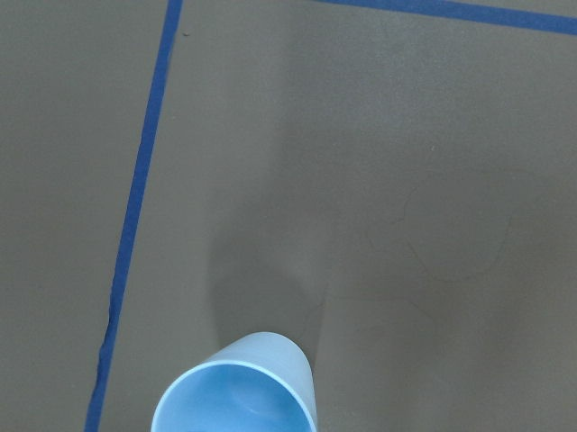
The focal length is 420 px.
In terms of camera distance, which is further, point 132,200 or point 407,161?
point 132,200

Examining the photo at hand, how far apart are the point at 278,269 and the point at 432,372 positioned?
0.113 meters

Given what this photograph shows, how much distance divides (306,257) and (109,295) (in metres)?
0.137

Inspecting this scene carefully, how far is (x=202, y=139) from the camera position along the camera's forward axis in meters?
0.273

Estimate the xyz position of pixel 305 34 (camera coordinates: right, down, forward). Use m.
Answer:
(0.010, -0.114, 0.264)

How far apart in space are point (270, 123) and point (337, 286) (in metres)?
0.112

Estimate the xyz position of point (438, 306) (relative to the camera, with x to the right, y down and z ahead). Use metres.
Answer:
(0.091, 0.056, 0.253)

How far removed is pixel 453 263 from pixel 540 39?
0.142 m

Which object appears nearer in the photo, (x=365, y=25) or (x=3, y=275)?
(x=365, y=25)

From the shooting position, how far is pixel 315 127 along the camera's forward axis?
26.3 centimetres

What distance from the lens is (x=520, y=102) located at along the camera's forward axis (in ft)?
0.808

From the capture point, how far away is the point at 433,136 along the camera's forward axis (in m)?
0.253

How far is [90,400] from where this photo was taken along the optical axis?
0.285 metres

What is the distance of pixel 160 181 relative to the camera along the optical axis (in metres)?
0.277

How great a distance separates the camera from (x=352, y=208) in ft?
0.853

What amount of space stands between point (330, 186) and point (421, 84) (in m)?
0.083

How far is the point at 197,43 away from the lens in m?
0.273

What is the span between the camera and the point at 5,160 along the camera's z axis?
0.293m

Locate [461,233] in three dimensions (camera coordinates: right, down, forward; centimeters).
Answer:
(10.4, 1.1, 25.1)

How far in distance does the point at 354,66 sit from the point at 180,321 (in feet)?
0.655

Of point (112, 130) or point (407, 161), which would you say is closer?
point (407, 161)
